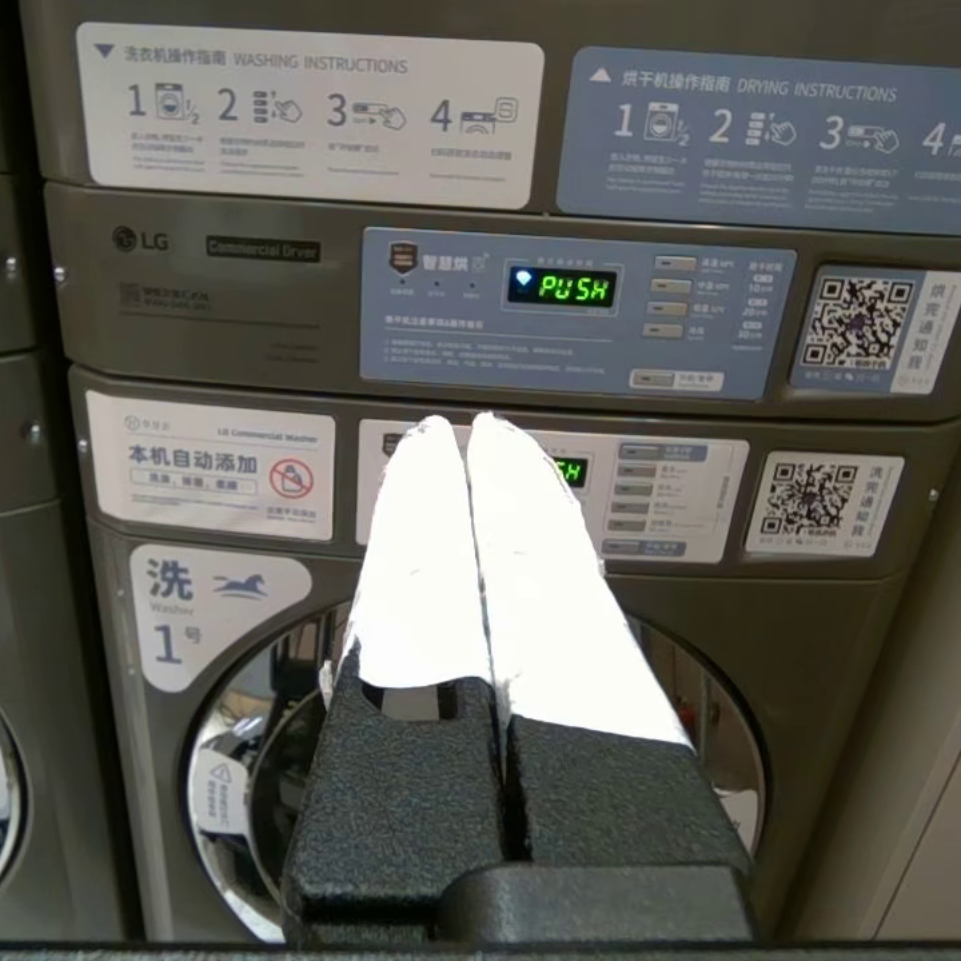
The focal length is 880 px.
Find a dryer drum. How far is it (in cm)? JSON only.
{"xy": [260, 722], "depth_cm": 76.8}
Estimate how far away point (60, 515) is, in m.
0.742
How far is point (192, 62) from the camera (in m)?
0.524
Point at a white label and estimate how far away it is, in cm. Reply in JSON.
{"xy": [231, 111], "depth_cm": 53.5}
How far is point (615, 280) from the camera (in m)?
0.566
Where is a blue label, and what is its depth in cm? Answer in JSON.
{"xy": [717, 138], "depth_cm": 52.5}
